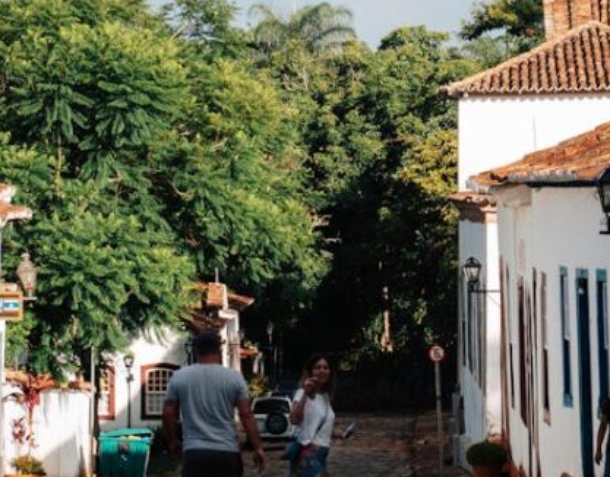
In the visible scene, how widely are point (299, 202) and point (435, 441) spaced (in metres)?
7.76

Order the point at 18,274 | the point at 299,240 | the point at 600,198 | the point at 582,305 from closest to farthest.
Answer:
the point at 600,198
the point at 582,305
the point at 18,274
the point at 299,240

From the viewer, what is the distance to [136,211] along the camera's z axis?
4610 cm

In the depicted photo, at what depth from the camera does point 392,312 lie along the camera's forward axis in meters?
66.1

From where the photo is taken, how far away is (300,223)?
179ft

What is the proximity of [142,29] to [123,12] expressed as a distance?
250cm

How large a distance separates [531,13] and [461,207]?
35.4 meters

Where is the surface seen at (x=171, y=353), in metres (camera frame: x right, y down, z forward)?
(-3.60, 3.10, 58.41)

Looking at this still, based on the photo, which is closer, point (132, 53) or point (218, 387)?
point (218, 387)

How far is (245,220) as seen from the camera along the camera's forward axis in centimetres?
4856

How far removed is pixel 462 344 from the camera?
4803 centimetres

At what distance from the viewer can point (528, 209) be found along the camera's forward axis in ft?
103

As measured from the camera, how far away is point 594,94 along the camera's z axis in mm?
50070

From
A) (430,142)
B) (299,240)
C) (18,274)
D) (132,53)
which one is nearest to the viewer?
(18,274)

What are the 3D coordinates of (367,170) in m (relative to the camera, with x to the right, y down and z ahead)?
(1.99, -2.16, 68.27)

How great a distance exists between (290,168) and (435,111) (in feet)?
19.2

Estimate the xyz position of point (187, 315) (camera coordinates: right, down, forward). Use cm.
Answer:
(-253, 166, 4671)

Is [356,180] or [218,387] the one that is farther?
[356,180]

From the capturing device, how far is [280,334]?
231 ft

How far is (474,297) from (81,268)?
791cm

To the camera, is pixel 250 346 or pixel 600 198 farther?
pixel 250 346

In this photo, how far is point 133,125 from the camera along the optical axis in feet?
146

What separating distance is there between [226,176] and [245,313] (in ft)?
71.4
